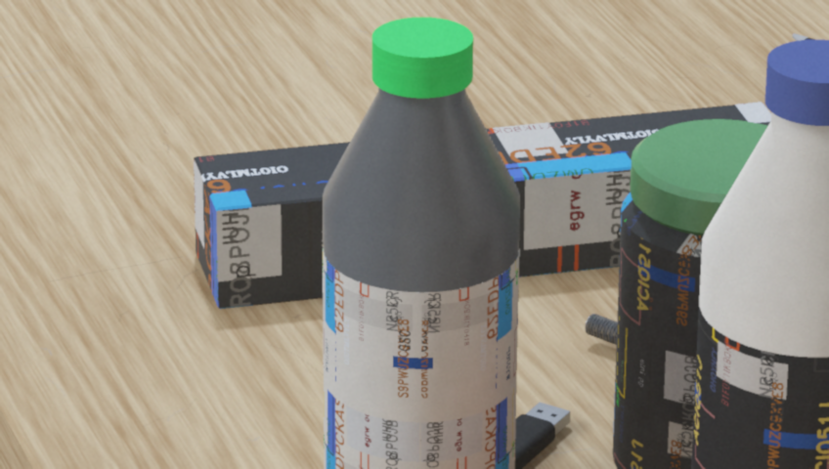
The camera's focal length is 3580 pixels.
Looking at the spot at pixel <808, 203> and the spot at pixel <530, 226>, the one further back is the spot at pixel <530, 226>.
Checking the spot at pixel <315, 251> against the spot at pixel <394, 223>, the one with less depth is the spot at pixel <394, 223>.
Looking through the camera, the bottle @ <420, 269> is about 1.057 metres away.
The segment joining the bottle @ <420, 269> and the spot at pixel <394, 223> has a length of 0.016 metres.
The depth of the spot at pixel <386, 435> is 1.084 metres.
